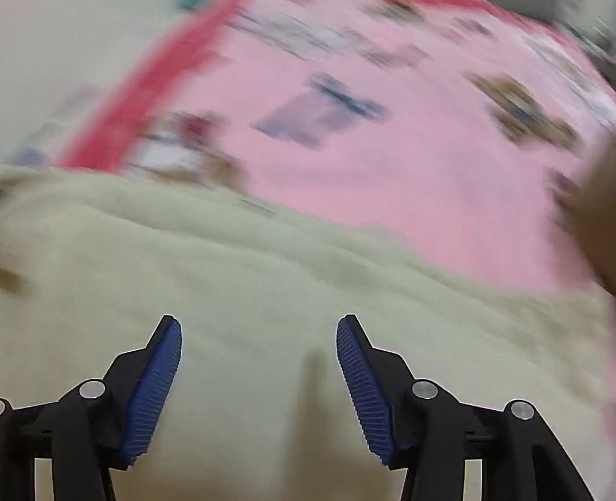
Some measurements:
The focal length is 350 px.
[INFO] nearer to lens (pixel column 78, row 81 / pixel column 11, row 116): Pixel column 11, row 116.
[INFO] depth of pixel column 361, row 186: 38.3 cm.
[INFO] distance pixel column 379, row 407 to pixel column 63, row 429: 7.6 cm.
[INFO] pixel column 63, row 429 compared to pixel column 381, row 357, nearer: Pixel column 63, row 429.
[INFO] depth of pixel column 379, row 407: 8.2 cm.
[INFO] pixel column 486, row 28 depth: 71.1 cm.
[INFO] Euclidean distance pixel column 78, row 81 to pixel column 361, row 186: 78.9 cm.
